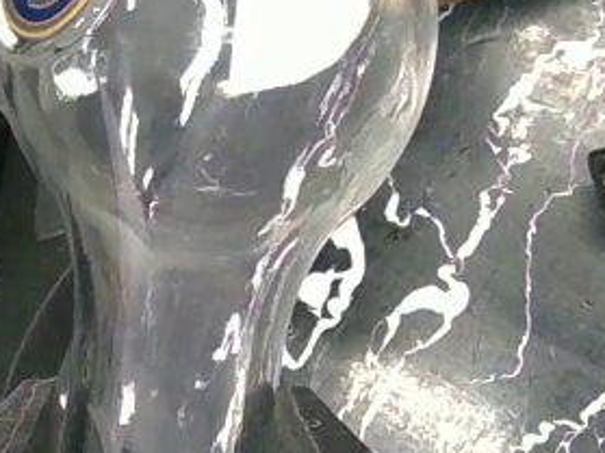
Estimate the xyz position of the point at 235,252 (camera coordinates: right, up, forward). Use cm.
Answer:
(-1.0, -0.4, 13.8)

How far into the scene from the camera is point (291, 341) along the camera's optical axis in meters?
0.380

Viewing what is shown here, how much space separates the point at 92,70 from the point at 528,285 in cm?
24.8

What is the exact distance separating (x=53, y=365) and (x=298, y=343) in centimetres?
16.4

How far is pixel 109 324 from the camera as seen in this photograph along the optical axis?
133 millimetres

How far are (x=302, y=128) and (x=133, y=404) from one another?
48 millimetres

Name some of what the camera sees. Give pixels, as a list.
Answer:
- clear glass wine bottle (211, 70)

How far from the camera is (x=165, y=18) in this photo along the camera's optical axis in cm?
13.8

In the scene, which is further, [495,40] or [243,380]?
[495,40]

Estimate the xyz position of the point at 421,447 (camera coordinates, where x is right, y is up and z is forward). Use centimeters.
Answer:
(4.4, -8.5, 36.4)

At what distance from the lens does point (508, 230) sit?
0.357m

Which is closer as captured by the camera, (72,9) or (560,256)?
(72,9)

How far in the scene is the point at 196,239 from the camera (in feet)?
0.446

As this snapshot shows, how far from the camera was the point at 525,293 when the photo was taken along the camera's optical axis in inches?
13.95

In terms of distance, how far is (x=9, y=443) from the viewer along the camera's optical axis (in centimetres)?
10.6

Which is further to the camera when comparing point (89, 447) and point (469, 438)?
point (469, 438)

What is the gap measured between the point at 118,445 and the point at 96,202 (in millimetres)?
36

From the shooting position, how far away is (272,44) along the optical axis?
0.140 metres
